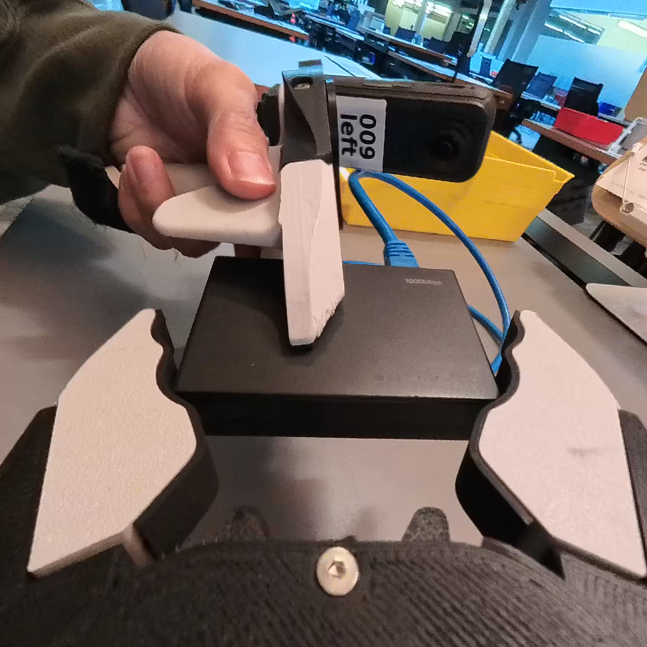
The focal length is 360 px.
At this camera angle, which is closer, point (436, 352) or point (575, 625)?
point (575, 625)

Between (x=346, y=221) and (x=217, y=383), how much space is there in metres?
0.348

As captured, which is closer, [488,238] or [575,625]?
[575,625]

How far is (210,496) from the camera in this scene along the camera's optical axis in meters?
0.077

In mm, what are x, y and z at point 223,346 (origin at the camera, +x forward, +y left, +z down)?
(99, 27, 6)

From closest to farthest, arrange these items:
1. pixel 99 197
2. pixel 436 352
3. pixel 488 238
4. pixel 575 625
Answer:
pixel 575 625
pixel 436 352
pixel 99 197
pixel 488 238

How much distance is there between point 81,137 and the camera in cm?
18.8

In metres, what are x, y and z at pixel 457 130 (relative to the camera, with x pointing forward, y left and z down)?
(0.178, -0.068, -0.097)

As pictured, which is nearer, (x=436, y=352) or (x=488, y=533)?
(x=488, y=533)

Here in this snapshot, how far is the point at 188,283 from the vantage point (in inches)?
10.71

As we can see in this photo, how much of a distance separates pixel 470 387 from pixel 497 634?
0.056m

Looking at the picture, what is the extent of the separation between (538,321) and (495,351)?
0.678 feet

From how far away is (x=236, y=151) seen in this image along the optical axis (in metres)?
0.117

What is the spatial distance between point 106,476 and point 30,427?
0.97 inches

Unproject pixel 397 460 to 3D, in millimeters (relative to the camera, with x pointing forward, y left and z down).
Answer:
(198, -42, 76)

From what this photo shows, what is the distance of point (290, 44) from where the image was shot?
4.815ft

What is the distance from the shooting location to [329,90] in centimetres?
15.3

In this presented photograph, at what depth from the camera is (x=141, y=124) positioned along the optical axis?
0.587ft

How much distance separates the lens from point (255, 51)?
104.2cm

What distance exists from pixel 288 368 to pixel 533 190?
18.34 inches

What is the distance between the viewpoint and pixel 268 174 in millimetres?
117

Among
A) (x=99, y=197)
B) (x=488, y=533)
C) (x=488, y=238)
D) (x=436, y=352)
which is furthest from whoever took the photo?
(x=488, y=238)

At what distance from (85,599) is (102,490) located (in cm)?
1.7
